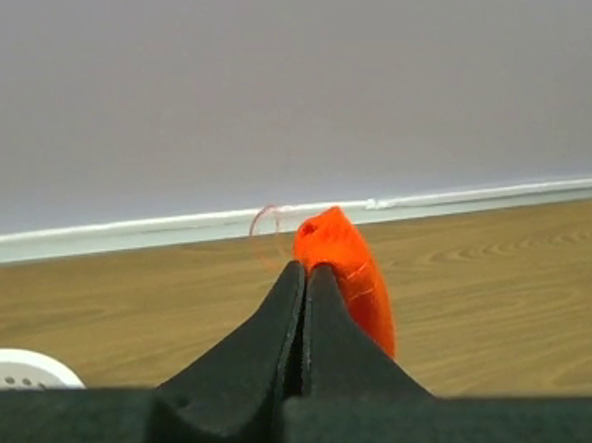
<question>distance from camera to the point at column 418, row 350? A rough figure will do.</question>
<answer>About 62 centimeters from the camera.</answer>
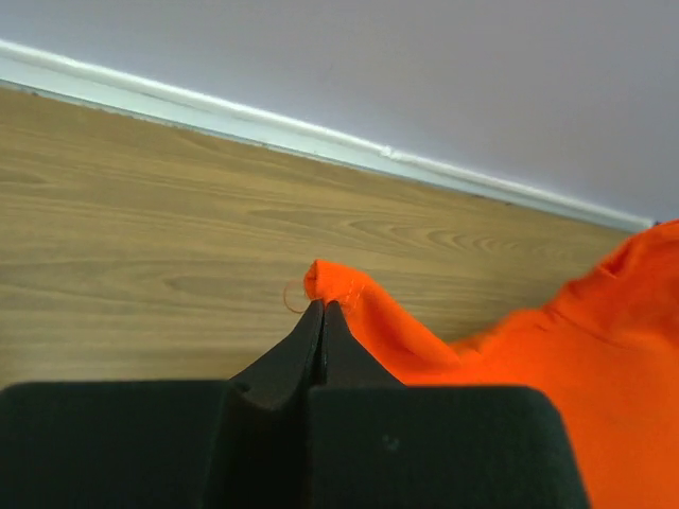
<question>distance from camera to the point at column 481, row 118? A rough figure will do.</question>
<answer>About 44 centimeters from the camera.</answer>
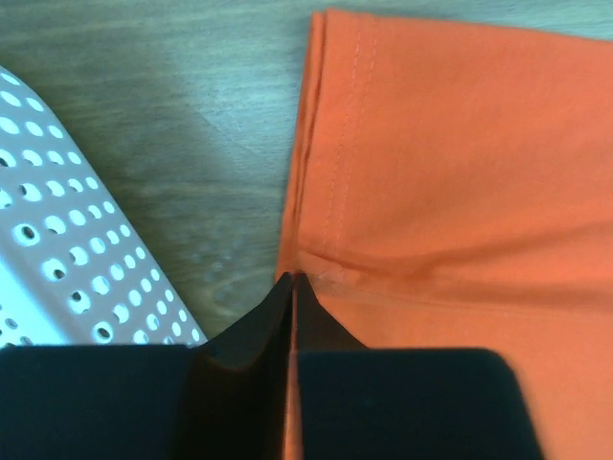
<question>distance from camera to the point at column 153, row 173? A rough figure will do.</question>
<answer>About 16 centimeters from the camera.</answer>
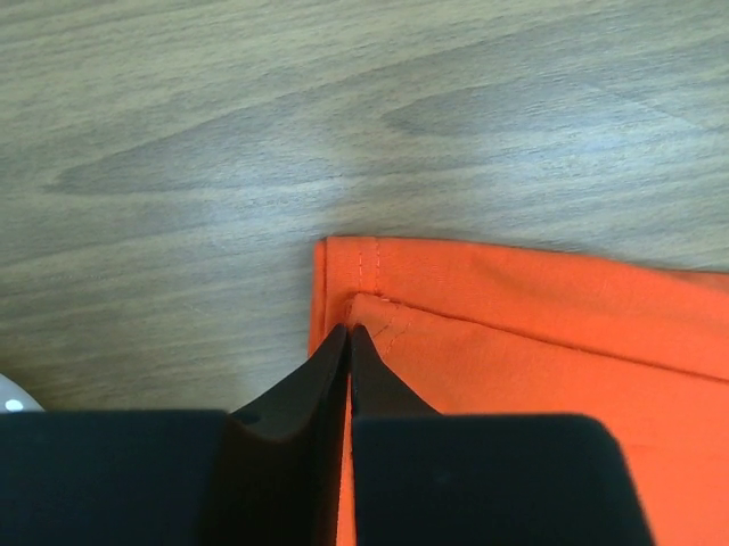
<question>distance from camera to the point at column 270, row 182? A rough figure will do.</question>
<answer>About 16 centimeters from the camera.</answer>
